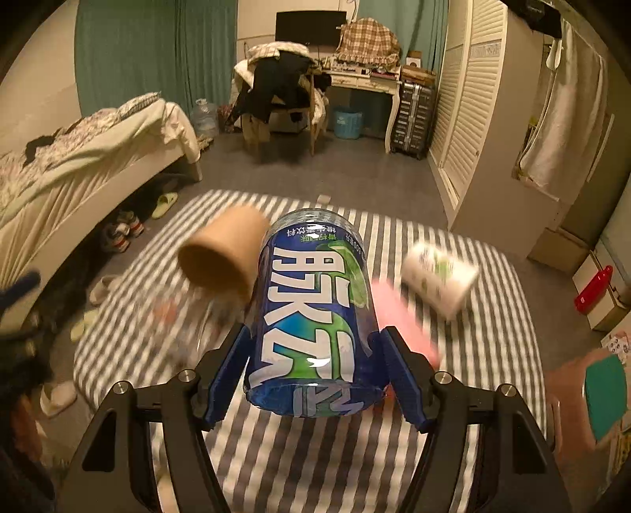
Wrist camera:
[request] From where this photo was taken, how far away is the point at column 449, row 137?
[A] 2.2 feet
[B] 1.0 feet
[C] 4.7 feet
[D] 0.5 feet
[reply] C
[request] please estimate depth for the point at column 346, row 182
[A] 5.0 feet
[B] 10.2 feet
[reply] A
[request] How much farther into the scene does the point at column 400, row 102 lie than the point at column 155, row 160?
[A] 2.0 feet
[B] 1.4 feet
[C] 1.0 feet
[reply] A
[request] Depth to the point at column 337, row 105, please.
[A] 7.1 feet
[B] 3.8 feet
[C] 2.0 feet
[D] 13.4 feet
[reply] A
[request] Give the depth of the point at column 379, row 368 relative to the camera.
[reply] 0.3 feet.
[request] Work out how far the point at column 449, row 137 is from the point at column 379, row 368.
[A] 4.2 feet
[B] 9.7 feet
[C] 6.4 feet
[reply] C
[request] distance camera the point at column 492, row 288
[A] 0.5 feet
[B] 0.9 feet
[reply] B
